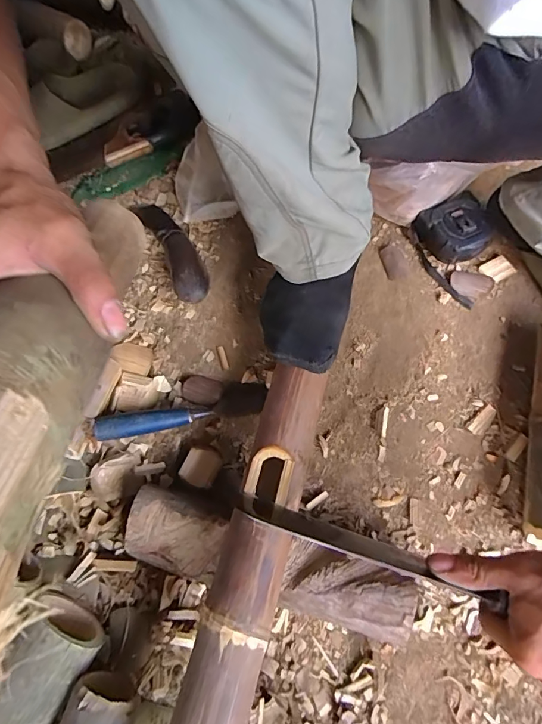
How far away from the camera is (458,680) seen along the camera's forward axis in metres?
0.376

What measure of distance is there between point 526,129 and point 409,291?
0.695 ft

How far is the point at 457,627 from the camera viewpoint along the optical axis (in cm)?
39.1

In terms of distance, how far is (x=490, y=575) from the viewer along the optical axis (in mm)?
283

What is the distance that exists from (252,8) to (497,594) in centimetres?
37.5

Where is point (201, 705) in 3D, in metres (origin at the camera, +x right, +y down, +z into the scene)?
(-0.049, 0.242, 0.295)

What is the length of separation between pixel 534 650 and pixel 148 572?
331 mm

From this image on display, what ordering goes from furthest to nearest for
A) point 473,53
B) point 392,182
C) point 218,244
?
point 218,244
point 392,182
point 473,53

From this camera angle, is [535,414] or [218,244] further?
[218,244]

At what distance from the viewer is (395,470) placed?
1.470ft

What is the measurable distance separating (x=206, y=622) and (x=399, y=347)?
35.3cm

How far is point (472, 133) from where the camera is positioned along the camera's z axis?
0.374 m

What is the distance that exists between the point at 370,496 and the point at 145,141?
56.5 cm

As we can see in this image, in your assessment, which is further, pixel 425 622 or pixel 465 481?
pixel 465 481

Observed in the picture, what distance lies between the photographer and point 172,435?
487 millimetres

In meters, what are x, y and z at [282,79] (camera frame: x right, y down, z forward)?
(0.006, -0.162, 0.240)

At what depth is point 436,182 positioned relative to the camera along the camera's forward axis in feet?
1.668

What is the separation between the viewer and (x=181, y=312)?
0.530 metres

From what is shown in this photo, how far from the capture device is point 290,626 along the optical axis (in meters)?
0.405

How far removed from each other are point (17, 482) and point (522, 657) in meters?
0.303

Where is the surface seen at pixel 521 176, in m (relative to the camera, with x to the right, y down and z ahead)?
(0.287, -0.213, 0.479)

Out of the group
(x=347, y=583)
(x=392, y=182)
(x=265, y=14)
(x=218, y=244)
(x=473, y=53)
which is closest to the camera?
(x=265, y=14)

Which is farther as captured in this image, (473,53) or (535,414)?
(535,414)
